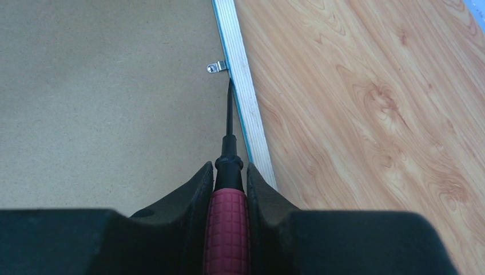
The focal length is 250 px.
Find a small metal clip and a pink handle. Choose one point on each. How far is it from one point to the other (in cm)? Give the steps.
Small metal clip: at (216, 67), depth ~ 20.2 cm
Pink handle: at (226, 251), depth ~ 9.6 cm
Difference in the image plane ~ 10.3 cm
Depth difference = 20.2 - 9.6 = 10.6 cm
Distance = sqrt(difference in the image plane**2 + depth difference**2) = sqrt(10.3**2 + 10.6**2) = 14.8 cm
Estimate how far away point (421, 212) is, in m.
0.239
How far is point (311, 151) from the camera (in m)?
0.222
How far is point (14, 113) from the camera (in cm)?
17.2
